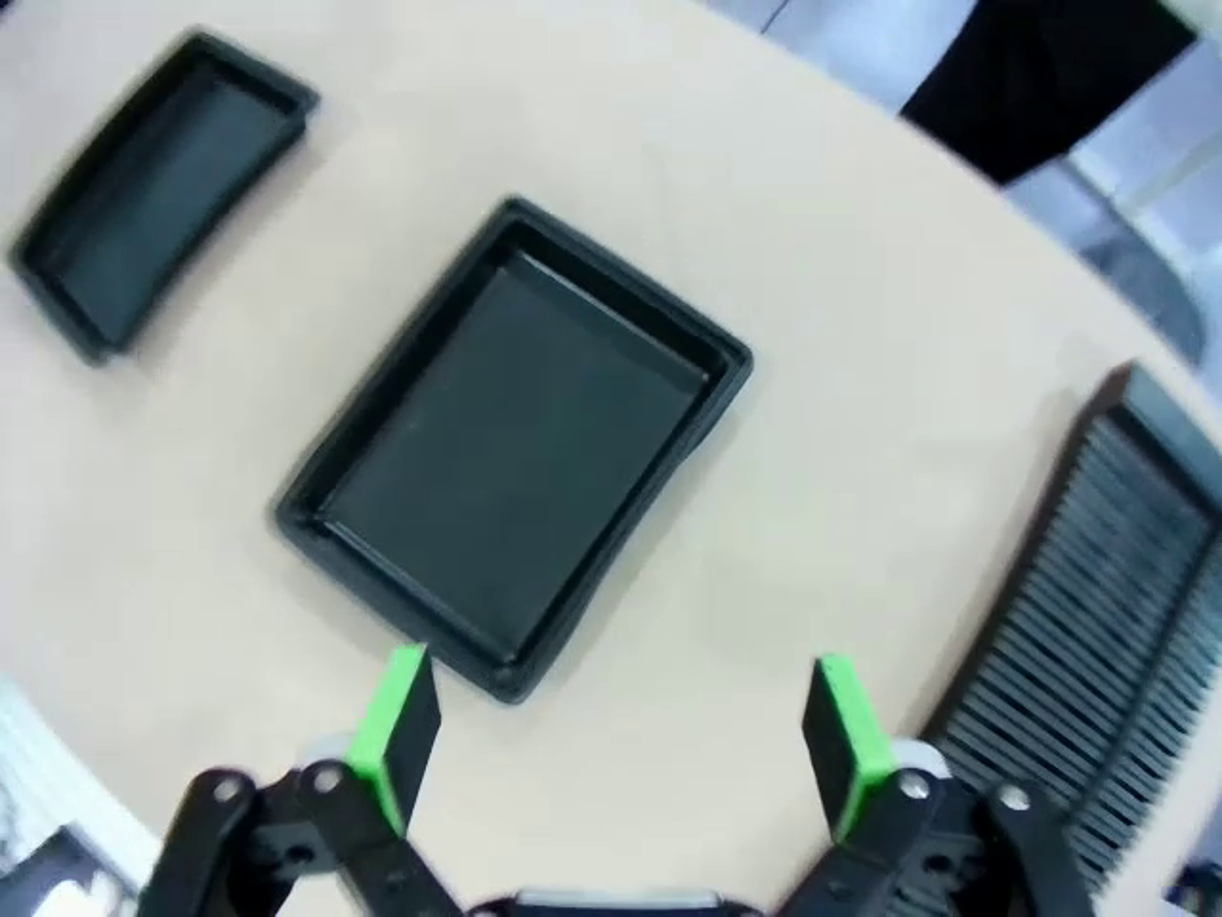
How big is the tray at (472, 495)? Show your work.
Actual size ~ 18.6 cm
Opposite edges: (389, 619), (630, 270)
Size in the image = sqrt((630 - 389)**2 + (619 - 270)**2) = 424 px
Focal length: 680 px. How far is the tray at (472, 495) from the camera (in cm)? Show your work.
Distance from the camera = focal length * actual size / size in the image = 680 * 18.6 / 424 = 29.8 cm
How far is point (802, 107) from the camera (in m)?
0.345
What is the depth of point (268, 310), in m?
0.319
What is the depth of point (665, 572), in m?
0.312
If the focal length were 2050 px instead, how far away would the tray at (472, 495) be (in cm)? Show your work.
Distance from the camera = focal length * actual size / size in the image = 2050 * 18.6 / 424 = 89.9 cm
